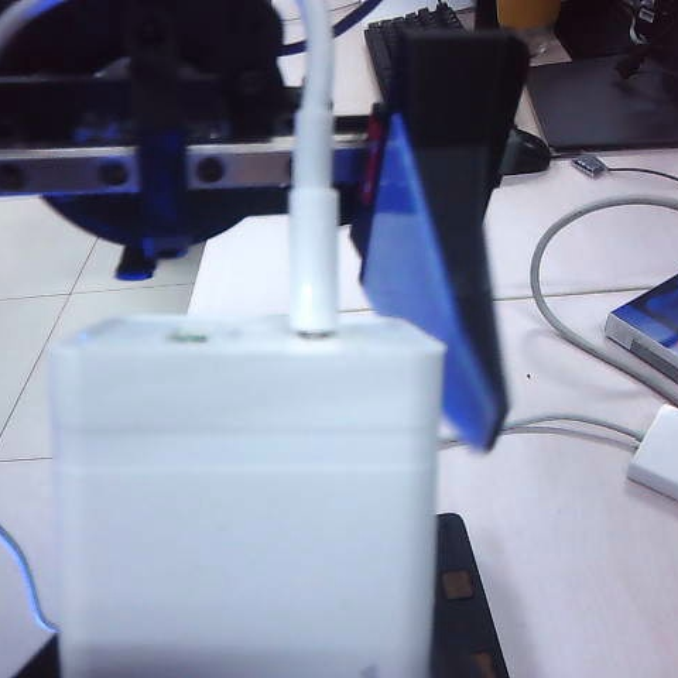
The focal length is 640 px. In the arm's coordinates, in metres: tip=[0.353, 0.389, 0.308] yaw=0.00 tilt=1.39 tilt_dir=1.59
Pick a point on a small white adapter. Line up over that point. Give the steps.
Small white adapter: pixel (677, 452)
Going straight down, the gripper lands at: (260, 587)
Gap right in the picture ~ 0.205 m
Gap up in the picture ~ 0.210 m
Picture right, in the arm's axes = (cos(yaw), sin(yaw)) = (cos(0.00), sin(0.00)) = (1.000, 0.000)
Picture up, in the arm's axes = (-sin(yaw), cos(yaw)) = (0.000, 1.000)
Move = gap right * picture right + gap up * picture up = 0.205 * (1.000, 0.000) + 0.210 * (0.000, 1.000) = (0.205, 0.210) m
Target = tip + move = (0.353, 0.389) + (0.205, 0.210) = (0.558, 0.599) m
Length of the move = sqrt(0.205**2 + 0.210**2) = 0.293 m
Lined up before the move (within 0.02 m)? 0.293 >= 0.02, so no
